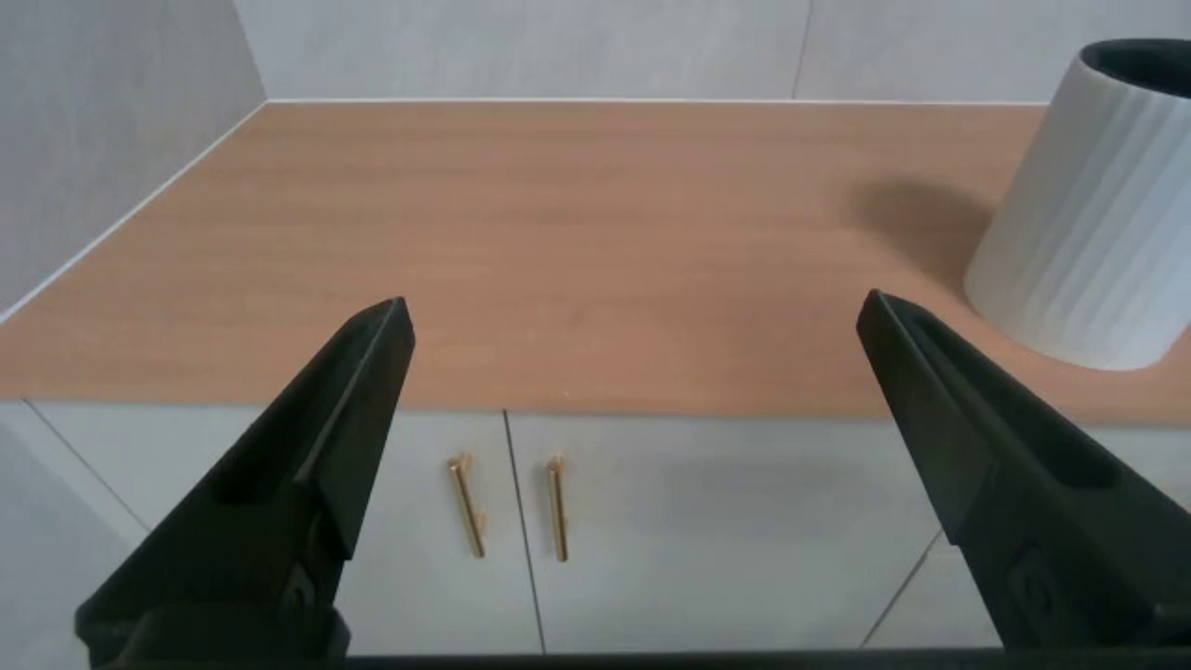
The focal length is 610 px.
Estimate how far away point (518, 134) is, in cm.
81.0
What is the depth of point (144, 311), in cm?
51.5
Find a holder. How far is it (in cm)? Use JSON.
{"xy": [1098, 205], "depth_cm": 40.8}
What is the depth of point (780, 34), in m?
0.838
